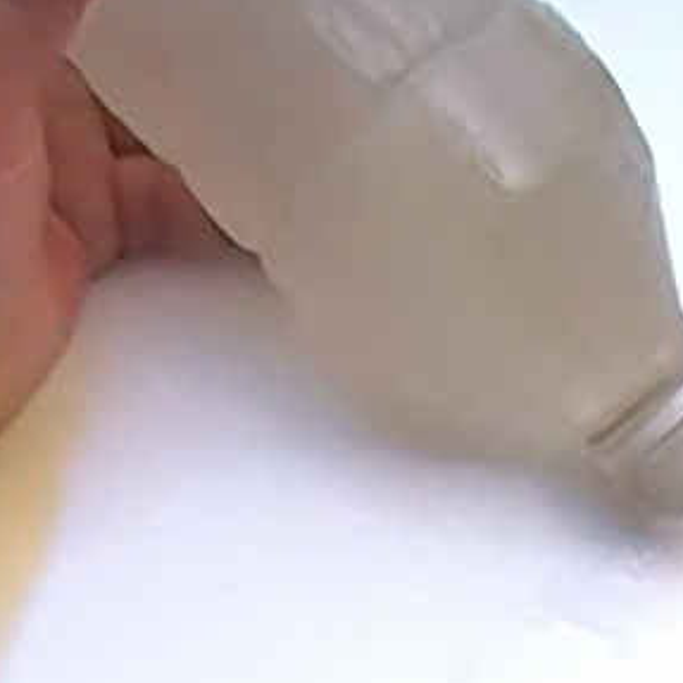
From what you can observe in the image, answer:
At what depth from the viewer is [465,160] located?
26.8 centimetres

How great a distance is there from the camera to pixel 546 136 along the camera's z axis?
0.273m

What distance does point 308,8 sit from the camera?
27.4 cm

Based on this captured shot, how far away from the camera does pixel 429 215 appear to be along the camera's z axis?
27.6cm

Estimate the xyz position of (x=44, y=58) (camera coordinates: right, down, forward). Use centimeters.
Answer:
(-5.1, -4.8, 28.5)

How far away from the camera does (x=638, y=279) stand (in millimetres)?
281

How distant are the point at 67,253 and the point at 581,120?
117 mm

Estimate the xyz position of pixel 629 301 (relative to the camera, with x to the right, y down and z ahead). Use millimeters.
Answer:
(48, -7, 283)

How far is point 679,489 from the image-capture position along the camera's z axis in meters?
0.286

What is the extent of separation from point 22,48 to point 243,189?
0.045m

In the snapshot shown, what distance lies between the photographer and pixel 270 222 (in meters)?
0.296

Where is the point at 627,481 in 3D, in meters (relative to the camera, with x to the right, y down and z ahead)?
(0.049, 0.024, 0.290)

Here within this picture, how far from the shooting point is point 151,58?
0.292 m

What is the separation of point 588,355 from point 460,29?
6.0 centimetres

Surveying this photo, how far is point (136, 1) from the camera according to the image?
284mm

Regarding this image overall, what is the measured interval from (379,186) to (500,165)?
0.077 ft
